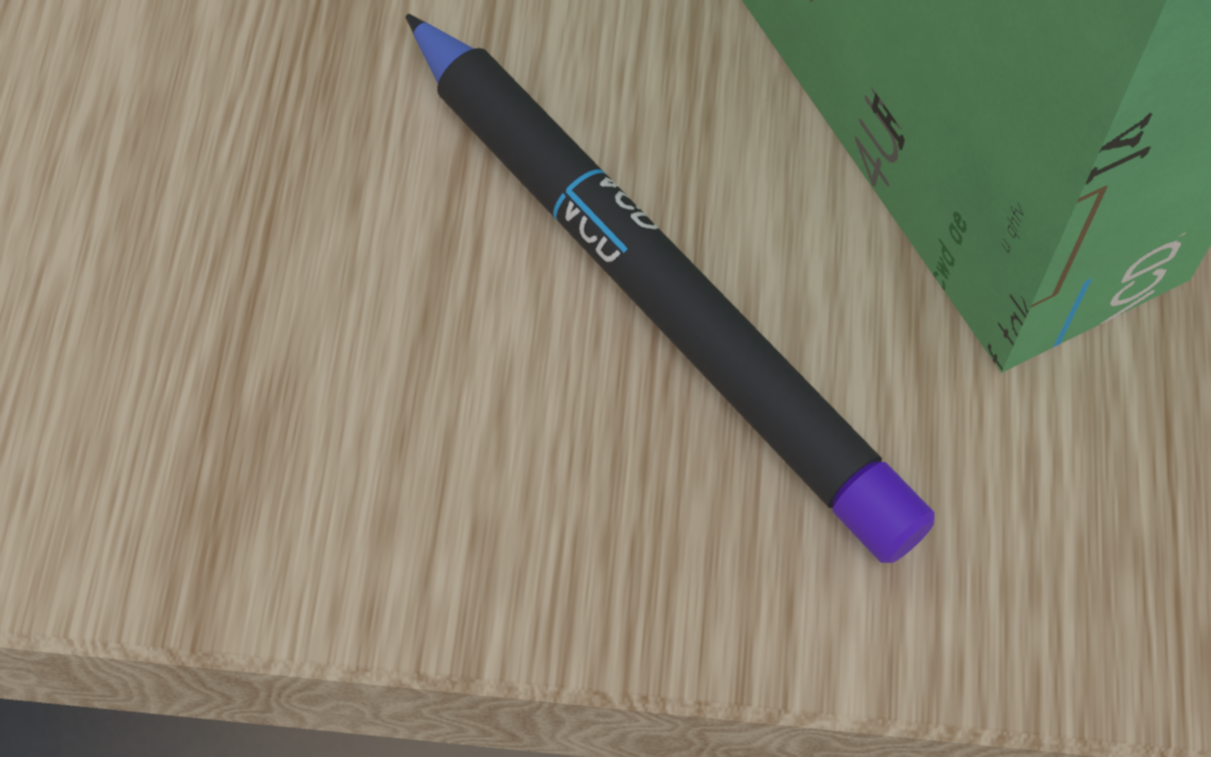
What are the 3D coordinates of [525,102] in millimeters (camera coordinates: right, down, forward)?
(-12, -43, 296)

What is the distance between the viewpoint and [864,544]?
26.9 centimetres

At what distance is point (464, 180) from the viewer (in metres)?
0.301

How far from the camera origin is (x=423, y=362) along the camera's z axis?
286mm

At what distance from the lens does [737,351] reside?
0.906 feet

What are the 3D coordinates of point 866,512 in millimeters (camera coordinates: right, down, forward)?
(36, 19, 266)

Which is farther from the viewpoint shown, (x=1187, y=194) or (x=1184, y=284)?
(x=1184, y=284)

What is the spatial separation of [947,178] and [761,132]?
1.62 inches

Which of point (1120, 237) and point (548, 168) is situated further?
point (548, 168)

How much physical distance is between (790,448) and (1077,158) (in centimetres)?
6.0

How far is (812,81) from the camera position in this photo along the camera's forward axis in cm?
30.4

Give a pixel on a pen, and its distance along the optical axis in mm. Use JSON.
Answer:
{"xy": [679, 299], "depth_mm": 280}

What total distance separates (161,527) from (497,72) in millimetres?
87

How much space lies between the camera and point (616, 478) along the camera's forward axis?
0.913 ft

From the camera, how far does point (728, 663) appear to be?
266 millimetres

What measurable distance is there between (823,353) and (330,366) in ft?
0.244

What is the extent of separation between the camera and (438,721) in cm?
27.9

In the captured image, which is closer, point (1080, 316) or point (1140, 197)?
point (1140, 197)
